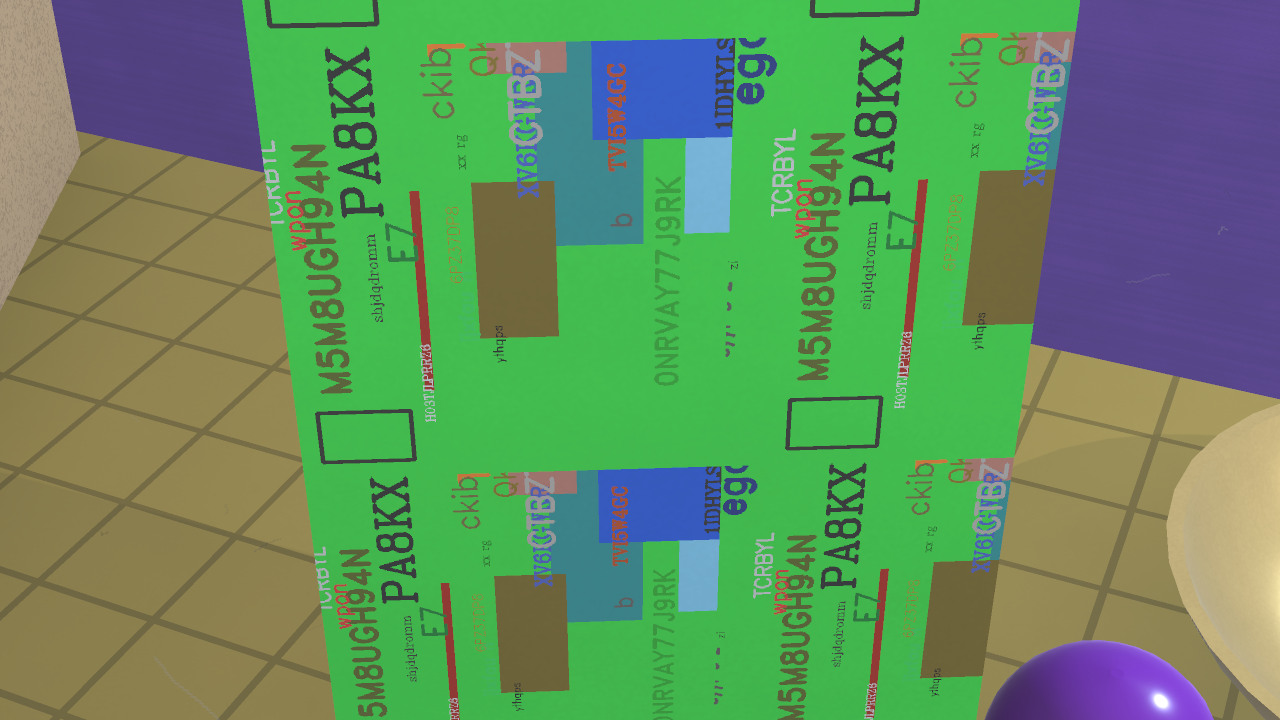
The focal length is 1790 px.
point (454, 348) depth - 22.0 cm
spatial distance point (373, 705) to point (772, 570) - 6.0 cm
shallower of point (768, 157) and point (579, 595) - point (768, 157)
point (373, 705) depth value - 25.2 cm
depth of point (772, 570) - 24.2 cm
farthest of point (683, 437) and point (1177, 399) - point (1177, 399)
